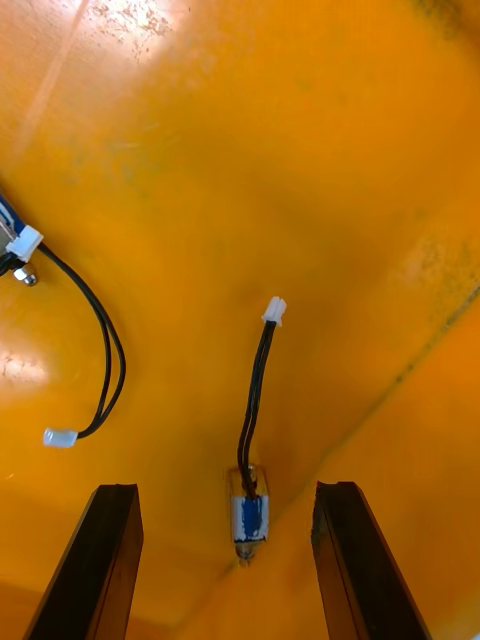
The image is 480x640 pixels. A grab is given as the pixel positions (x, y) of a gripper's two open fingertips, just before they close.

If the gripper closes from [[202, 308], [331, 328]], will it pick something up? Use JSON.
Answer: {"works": true}

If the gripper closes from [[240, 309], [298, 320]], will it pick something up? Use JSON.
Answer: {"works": true}

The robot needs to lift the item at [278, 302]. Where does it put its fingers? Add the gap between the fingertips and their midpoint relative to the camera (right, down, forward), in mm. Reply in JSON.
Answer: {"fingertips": [[230, 326], [304, 331]], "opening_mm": 26, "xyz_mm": [13, 6, 136]}

